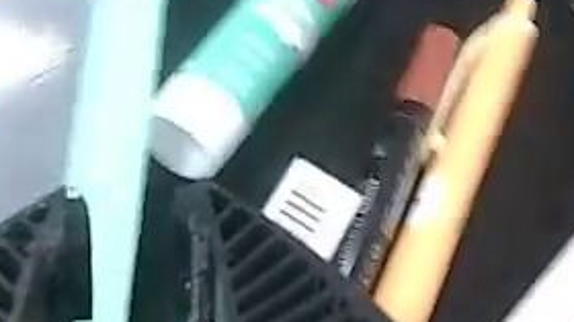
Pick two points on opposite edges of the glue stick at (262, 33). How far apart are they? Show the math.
Physical size ≈ 2.1 cm
Endpoints: (230, 8), (301, 64)
Size in the image = √((301 - 230)² + (64 - 8)²) = 90 px
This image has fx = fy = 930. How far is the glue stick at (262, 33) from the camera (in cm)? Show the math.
Depth = focal length × physical size / size in the image = 930 × 2.1 / 90 = 21.7 cm
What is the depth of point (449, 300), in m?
0.202
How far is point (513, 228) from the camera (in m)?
0.214
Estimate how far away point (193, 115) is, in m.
0.199
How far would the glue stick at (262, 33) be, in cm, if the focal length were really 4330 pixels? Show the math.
Depth = focal length × physical size / size in the image = 4330 × 2.1 / 90 = 101.0 cm
